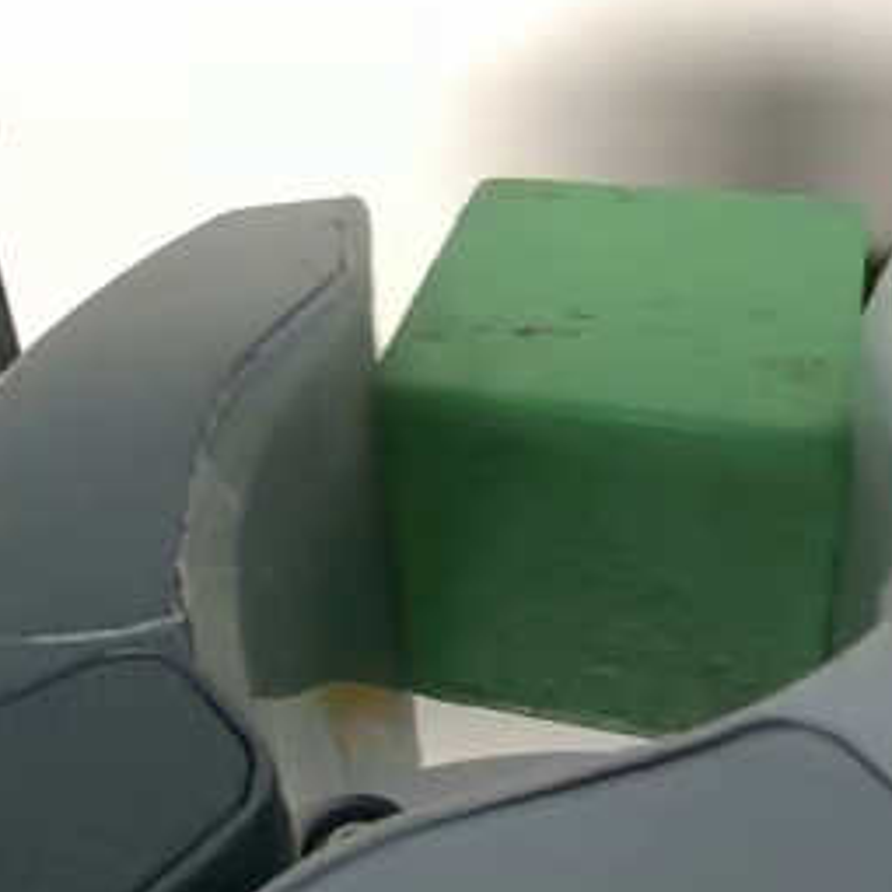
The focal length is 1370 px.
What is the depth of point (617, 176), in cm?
29.6
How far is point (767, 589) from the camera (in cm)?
11.5
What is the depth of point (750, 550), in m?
0.114
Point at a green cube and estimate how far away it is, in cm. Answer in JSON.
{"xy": [617, 369], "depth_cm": 11.6}
